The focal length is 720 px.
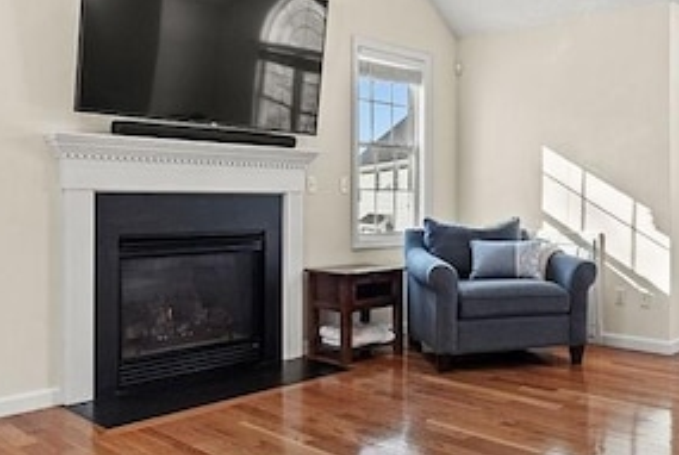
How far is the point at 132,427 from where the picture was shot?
11.6 ft

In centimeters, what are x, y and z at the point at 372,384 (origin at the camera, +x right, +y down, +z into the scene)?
(22, 91, 425)

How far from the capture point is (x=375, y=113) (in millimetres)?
5546

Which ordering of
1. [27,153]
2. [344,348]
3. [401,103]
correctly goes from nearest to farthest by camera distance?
[27,153] → [344,348] → [401,103]

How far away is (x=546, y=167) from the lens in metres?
5.56

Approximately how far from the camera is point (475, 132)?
6049 millimetres

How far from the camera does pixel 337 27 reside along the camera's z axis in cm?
517

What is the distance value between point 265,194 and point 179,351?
1090mm

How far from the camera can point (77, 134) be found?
381 centimetres

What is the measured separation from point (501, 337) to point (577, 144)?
69.3 inches

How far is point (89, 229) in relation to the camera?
3950mm

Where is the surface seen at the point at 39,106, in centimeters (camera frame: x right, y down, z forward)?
(-150, -63, 387)

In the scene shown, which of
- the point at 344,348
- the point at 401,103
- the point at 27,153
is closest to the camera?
the point at 27,153

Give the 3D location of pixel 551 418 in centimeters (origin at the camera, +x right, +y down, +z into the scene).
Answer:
(106, 94, 353)

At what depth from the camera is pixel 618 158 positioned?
5.09m

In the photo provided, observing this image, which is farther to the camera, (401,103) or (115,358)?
(401,103)

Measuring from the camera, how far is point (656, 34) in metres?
4.83

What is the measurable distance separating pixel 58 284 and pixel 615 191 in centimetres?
371

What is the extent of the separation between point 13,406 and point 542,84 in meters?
4.16

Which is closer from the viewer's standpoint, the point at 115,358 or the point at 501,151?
the point at 115,358

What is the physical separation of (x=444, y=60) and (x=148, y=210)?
2.97m

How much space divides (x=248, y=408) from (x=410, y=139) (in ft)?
9.22

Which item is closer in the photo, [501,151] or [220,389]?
[220,389]
